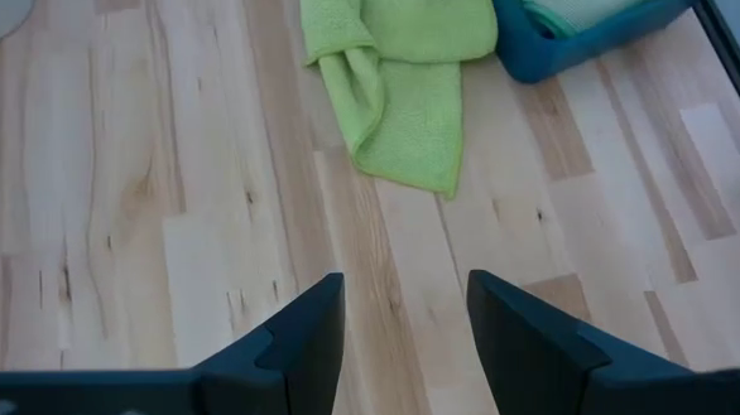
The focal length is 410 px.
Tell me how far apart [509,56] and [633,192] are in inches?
5.91

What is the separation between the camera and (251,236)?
32.4 cm

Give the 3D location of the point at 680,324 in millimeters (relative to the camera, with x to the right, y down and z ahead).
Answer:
(230, 87, 300)

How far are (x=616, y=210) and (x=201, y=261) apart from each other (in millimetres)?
332

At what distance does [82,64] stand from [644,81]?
50.3 centimetres

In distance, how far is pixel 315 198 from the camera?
33.2 centimetres

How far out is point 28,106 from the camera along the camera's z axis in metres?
0.361

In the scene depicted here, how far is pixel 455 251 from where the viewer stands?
318 mm

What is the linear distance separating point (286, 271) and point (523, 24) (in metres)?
0.261

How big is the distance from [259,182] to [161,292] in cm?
11.4

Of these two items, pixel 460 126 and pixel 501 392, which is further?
pixel 460 126

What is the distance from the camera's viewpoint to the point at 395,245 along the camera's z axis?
1.050ft

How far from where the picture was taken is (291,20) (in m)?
0.382

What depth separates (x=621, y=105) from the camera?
0.352m

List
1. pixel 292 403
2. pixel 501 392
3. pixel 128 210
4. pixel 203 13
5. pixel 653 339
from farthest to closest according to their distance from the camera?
pixel 203 13
pixel 128 210
pixel 653 339
pixel 501 392
pixel 292 403

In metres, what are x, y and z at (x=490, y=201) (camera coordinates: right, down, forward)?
(0.096, -0.005, 0.329)

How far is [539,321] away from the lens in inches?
2.94

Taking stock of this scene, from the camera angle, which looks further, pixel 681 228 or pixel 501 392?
pixel 681 228

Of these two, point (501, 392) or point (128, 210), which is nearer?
point (501, 392)

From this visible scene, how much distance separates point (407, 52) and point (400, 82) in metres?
0.026

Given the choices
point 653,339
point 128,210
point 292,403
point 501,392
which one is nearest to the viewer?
point 292,403

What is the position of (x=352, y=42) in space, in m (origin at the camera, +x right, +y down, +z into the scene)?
(-0.014, -0.138, 0.344)

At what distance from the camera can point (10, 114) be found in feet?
1.179
